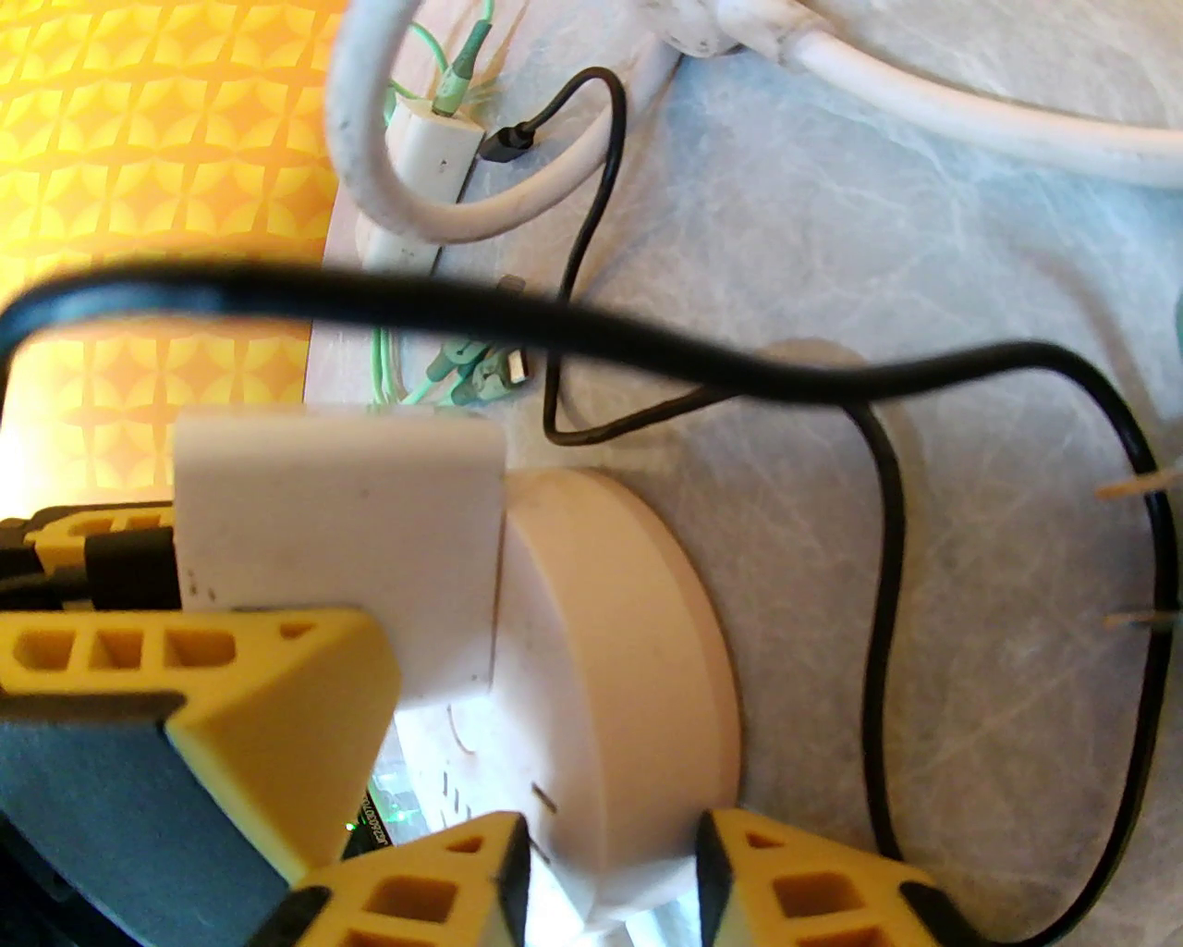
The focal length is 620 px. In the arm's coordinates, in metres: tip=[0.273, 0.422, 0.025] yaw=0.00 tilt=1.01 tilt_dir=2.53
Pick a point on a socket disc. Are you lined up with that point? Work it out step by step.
Socket disc: at (610, 667)
Where the gripper would land if lowered straight down: (607, 811)
Gap right in the picture ≈ 0.003 m
Gap up in the picture ≈ 0.025 m
Picture right, in the arm's axes = (cos(yaw), sin(yaw)) = (cos(0.00), sin(0.00)) = (1.000, 0.000)
Picture up, in the arm's axes = (-sin(yaw), cos(yaw)) = (0.000, 1.000)
Move = gap right × picture right + gap up × picture up = 0.003 × (1.000, 0.000) + 0.025 × (0.000, 1.000) = (0.003, 0.025) m
Goal = tip + move = (0.273, 0.422) + (0.003, 0.025) = (0.276, 0.447) m
Distance to move = √(0.003² + 0.025²) = 0.025 m
Lined up (within 0.02 m)? 0.025 ≥ 0.02, so no
